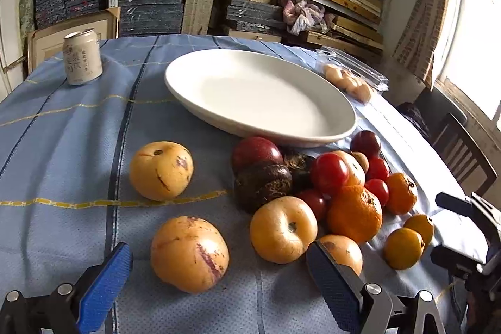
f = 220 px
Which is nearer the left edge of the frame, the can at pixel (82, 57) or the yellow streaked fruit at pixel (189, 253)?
the can

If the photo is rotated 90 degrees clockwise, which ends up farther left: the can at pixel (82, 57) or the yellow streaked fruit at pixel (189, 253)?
the yellow streaked fruit

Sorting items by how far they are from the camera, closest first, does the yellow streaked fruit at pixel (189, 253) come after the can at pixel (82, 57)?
no

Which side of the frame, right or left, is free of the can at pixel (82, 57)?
right

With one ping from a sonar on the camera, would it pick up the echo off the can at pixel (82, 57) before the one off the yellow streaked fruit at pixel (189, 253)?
no

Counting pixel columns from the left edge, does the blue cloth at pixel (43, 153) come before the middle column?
yes

